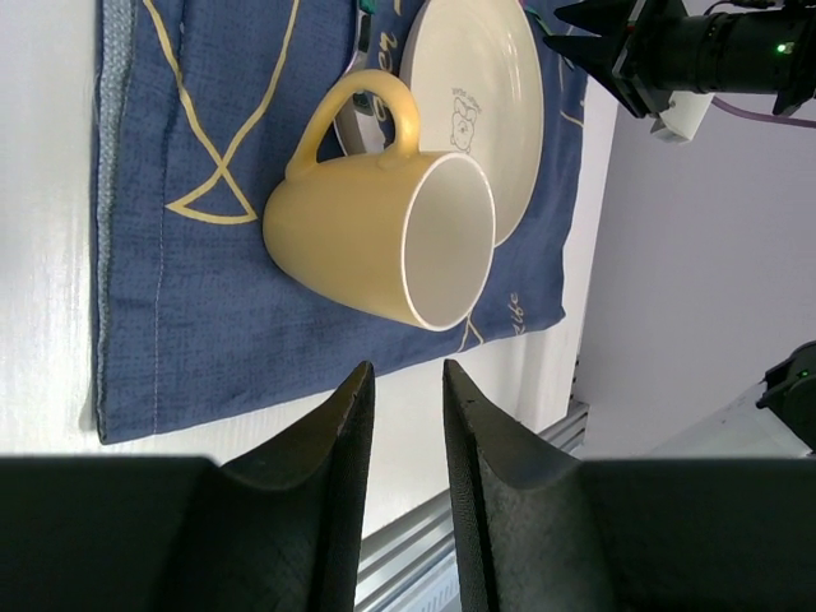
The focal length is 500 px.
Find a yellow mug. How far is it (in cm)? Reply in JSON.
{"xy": [386, 232], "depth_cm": 20.1}
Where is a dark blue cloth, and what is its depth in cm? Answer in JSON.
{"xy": [213, 337], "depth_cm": 24.1}
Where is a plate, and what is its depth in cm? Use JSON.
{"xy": [472, 70], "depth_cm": 38.4}
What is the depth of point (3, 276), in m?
0.177
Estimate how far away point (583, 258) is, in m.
0.701
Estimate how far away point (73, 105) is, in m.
0.186
